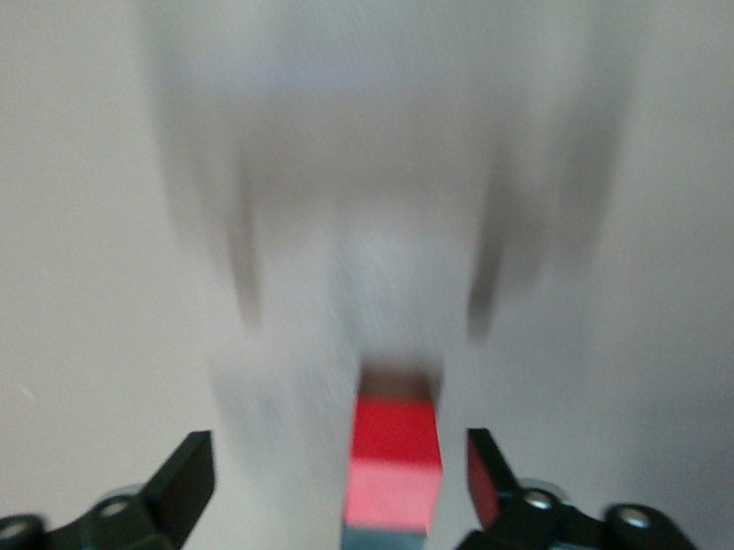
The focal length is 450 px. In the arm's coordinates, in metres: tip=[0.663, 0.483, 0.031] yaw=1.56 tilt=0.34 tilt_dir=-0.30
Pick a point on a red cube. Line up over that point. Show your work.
Red cube: pixel (396, 452)
Where the gripper would land: (354, 368)
Gap right in the image: about 0.020 m
Gap up in the image: about -0.013 m
Image right, in the arm's axes = (cos(yaw), sin(yaw)) = (cos(1.56), sin(1.56)) = (0.011, 1.000)
Image up, in the arm's axes = (-sin(yaw), cos(yaw)) = (-1.000, 0.011)
Move = gap right * image right + gap up * image up = 0.020 * (0.011, 1.000) + (-0.013) * (-1.000, 0.011) = (0.013, 0.020) m
Goal = tip + move = (0.663, 0.483) + (0.013, 0.020) = (0.676, 0.503) m
Distance to move = sqrt(0.013^2 + 0.020^2) = 0.024 m
Lined up to begin with (within 0.02 m)? 0.024 >= 0.02, so no
